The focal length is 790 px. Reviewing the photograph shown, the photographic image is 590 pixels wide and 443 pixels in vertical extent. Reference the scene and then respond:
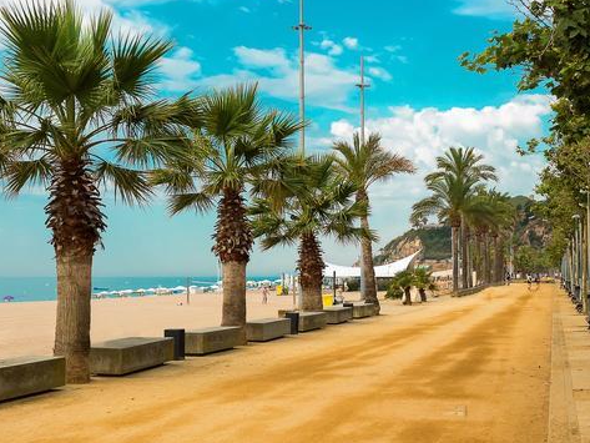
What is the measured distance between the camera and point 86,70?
13359mm

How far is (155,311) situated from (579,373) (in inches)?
1348

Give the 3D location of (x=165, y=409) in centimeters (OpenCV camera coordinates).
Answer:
(-181, 262, 1098)

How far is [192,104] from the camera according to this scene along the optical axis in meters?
15.6

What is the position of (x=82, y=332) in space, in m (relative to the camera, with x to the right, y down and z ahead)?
(-3.82, 2.00, 14.10)

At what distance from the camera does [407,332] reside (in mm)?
25725

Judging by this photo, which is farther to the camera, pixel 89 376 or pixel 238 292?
pixel 238 292

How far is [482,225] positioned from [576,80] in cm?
6808

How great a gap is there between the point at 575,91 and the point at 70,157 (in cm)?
862

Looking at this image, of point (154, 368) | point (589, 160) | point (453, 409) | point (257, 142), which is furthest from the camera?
point (589, 160)

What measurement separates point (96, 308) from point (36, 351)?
29954mm

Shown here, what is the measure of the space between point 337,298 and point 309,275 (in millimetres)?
27625

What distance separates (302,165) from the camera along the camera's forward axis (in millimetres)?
22380

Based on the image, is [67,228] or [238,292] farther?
[238,292]

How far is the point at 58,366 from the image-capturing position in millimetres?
13070

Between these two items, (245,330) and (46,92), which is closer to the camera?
(46,92)

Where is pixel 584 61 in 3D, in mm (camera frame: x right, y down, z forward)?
(3883, -2147, 10670)

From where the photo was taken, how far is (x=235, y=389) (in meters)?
13.0

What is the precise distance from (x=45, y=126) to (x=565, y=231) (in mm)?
51470

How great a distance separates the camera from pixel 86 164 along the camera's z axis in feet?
47.3

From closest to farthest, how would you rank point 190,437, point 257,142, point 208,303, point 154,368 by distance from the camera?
1. point 190,437
2. point 154,368
3. point 257,142
4. point 208,303

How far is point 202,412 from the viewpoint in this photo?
1073cm

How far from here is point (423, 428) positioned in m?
9.60
